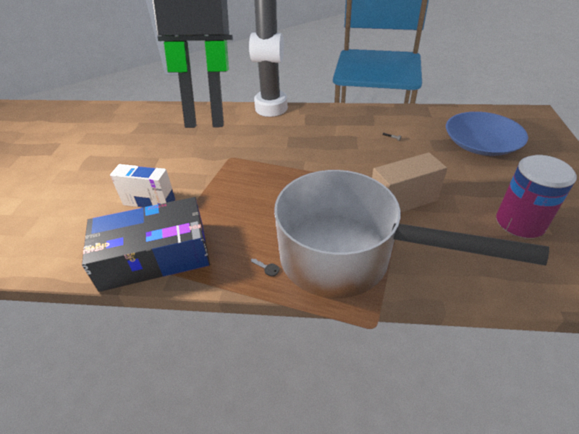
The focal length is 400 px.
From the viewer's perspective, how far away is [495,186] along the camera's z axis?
706mm

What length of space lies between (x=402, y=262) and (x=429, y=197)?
5.72 inches

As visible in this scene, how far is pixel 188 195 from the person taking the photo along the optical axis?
71.9cm

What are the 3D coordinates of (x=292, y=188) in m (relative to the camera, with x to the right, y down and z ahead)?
(0.004, -0.042, 0.587)

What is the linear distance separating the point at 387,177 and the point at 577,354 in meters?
1.264

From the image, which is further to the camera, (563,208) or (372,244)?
(563,208)

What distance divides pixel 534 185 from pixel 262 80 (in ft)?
1.884

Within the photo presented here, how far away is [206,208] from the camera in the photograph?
691 mm

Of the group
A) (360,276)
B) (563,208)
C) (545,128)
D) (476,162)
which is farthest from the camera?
(545,128)

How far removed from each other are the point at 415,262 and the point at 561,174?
0.764ft

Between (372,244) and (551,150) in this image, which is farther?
(551,150)

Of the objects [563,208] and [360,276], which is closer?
[360,276]

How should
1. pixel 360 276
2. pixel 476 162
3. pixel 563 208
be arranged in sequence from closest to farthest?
pixel 360 276 → pixel 563 208 → pixel 476 162

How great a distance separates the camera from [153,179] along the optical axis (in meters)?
0.646

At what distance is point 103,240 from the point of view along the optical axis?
0.557m

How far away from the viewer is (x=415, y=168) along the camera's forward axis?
637 mm

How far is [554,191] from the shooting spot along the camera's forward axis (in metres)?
0.544

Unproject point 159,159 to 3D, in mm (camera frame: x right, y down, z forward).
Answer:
(-265, -117, 806)

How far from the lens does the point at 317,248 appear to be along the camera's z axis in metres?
0.609

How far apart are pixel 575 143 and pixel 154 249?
0.823 m

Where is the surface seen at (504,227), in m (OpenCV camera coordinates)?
(0.338, 0.017, 0.623)

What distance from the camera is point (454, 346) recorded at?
1.420m

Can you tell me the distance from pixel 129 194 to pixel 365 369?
1041mm
